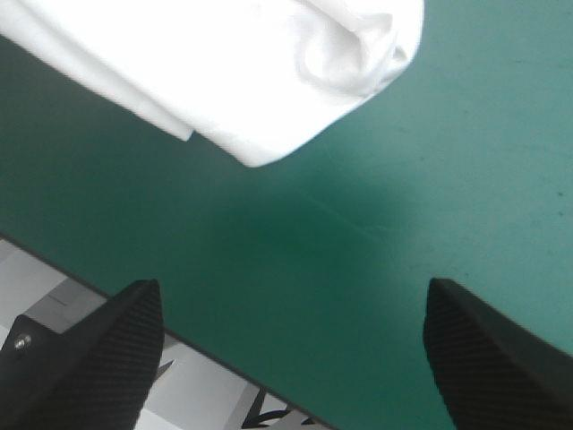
From this vantage point, how far off is the T-shirt @ (x=268, y=73) in centimetres? Roughly is fine.
17 cm

From this vantage point, how far off is the spot at pixel (x=380, y=75) in centimetres? Roughly is fine.
17 cm

From this vantage point, how far off is the spot at pixel (x=119, y=164) in centimetres? Roughly is fine.
20 cm

From this vantage point, how far off is the spot at pixel (x=435, y=303) in centimetres? Roughly is fine.
11 cm

From this vantage point, how far off is the spot at pixel (x=468, y=356) in centimetres? Roughly is fine.
10 cm

